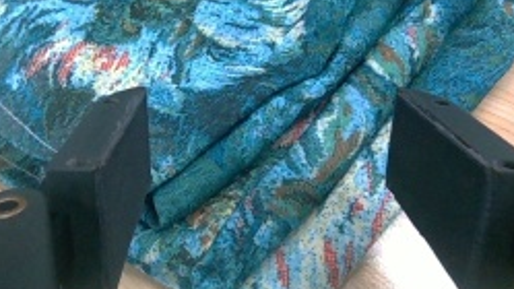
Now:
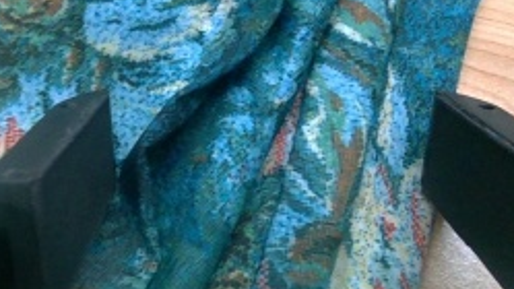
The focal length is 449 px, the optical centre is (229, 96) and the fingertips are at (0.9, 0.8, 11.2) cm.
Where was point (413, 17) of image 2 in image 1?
[438, 74]
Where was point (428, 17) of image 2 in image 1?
[449, 76]
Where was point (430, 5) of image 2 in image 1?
[456, 68]
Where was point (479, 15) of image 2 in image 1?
[494, 92]
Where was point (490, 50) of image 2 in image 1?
[489, 120]
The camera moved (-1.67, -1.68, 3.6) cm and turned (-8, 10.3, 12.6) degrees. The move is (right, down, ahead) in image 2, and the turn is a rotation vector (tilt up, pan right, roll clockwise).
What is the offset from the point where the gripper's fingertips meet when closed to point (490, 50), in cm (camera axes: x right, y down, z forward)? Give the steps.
Match in image 1: (489, 120)
Lens distortion: small
With the camera's turn undone = (489, 120) rotated by (8, -10.3, -12.6) degrees = (385, 13)
Disparity in x = 385 - 490 = -105 px
Pixels from centre = 385 - 229 = 156 px
Depth = (focal length * move right - pixels from centre * move ahead) / disparity = (449 * (-1.67) - 156 * 3.6) / (-105) = (-749.83 - 561.6) / (-105) = -1311.43 / (-105) = 12.5 cm
Right of the camera = (x - centre x) * depth / focal length = (490 - 229) * 12.5 / 449 = 7.3 cm
Down from the camera = (y - centre y) * depth / focal length = (50 - 96) * 12.5 / 449 = -1.3 cm
Offset = (right, down, depth) - fingertips = (7.3, -1.3, 12.5) - (0.9, 0.8, 11.2) = (6.4, -2.1, 1.3) cm
Between the fingers? no
